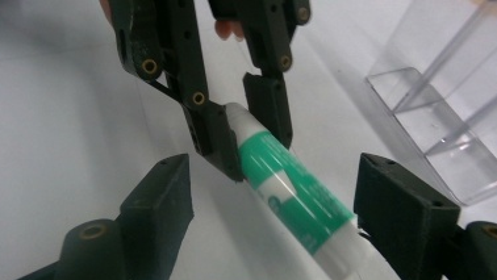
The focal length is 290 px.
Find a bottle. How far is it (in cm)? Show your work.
Position in the image: (303, 204)
Edge pixels: (269, 206), (308, 172)
Size in the image = sqrt((308 - 269)**2 + (206 - 172)**2) = 52 px
Actual size ~ 2.2 cm
Depth = focal length * actual size / size in the image = 290 * 2.2 / 52 = 12.3 cm
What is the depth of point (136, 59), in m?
0.097
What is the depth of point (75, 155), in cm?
18.2
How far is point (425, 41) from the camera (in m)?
0.215
